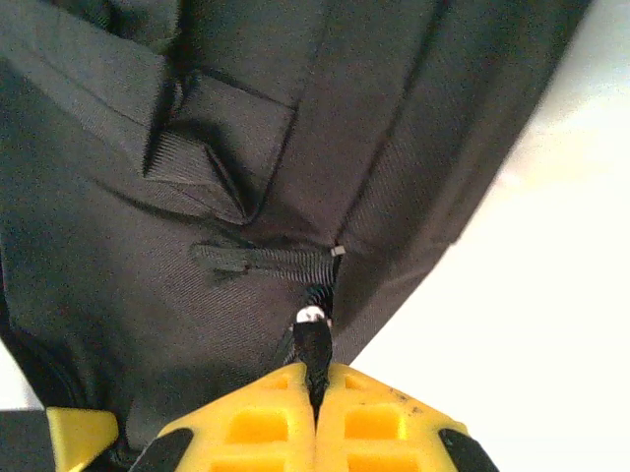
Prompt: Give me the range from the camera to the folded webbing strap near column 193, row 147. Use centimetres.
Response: Approx. 18.1 cm

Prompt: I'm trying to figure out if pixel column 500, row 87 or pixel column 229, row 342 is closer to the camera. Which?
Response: Pixel column 500, row 87

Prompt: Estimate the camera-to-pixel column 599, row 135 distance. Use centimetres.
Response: Approx. 17.1 cm

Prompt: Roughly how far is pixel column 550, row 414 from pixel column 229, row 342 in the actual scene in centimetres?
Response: Approx. 16.7 cm

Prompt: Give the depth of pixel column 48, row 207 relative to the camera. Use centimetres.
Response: Approx. 24.1 cm

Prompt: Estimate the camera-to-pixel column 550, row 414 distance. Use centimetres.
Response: Approx. 19.5 cm

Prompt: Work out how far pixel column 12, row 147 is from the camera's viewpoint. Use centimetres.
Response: Approx. 24.1 cm

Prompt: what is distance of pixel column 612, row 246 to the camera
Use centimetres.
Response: Approx. 17.4 cm

